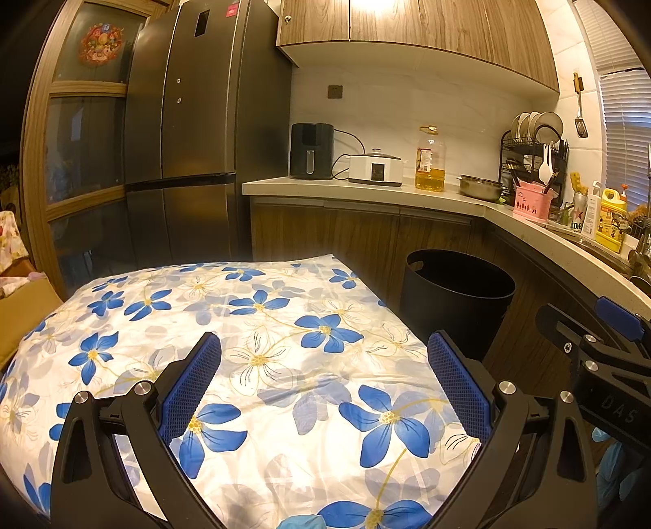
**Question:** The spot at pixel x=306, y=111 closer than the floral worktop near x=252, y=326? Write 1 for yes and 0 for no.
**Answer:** 0

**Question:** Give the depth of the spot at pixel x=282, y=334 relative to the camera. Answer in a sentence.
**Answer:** From the lens, the spot at pixel x=282, y=334 is about 13.6 inches away.

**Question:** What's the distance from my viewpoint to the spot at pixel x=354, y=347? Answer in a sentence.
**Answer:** The spot at pixel x=354, y=347 is at a depth of 13.0 inches.

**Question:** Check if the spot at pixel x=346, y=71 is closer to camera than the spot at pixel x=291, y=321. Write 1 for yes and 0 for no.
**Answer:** 0

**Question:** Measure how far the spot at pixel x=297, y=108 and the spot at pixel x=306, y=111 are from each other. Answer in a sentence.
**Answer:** Between the spot at pixel x=297, y=108 and the spot at pixel x=306, y=111, the distance is 2.6 inches.

